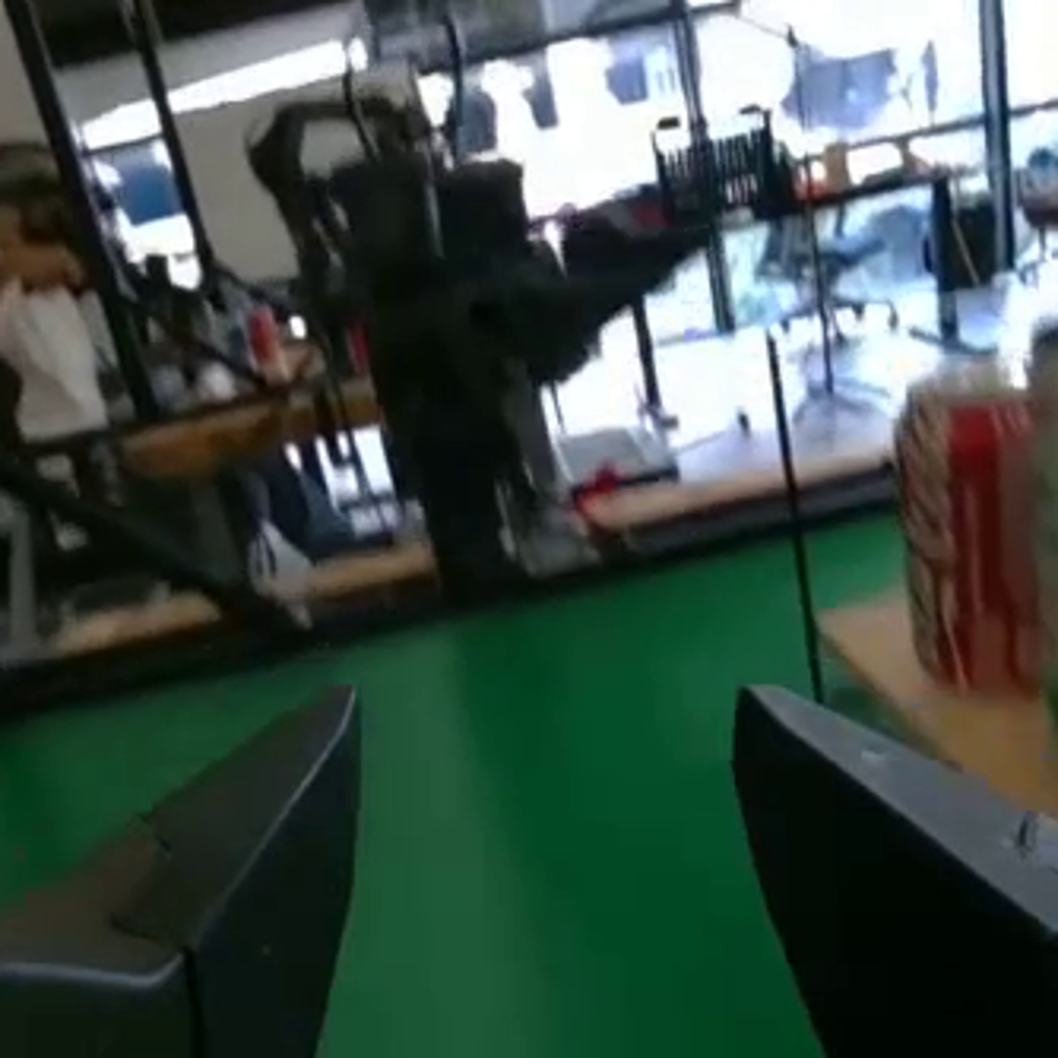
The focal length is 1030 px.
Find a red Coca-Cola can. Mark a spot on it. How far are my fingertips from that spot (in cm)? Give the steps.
Where the fingertips would meet: pixel (572, 746), depth: about 10.9 cm
Red Coca-Cola can: pixel (964, 426), depth: about 36.9 cm
Forward = object depth - fingertip depth = 36.9 - 10.9 = 26.0 cm
Right of the fingertips: about 16.7 cm
Down from the fingertips: about -7.1 cm
Straight-line distance = sqrt(forward^2 + right^2 + down^2) = sqrt(26.0^2 + 16.7^2 + (-7.1)^2) = 31.7 cm
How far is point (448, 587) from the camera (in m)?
0.715
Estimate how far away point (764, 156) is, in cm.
335.6
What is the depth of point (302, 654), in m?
0.710
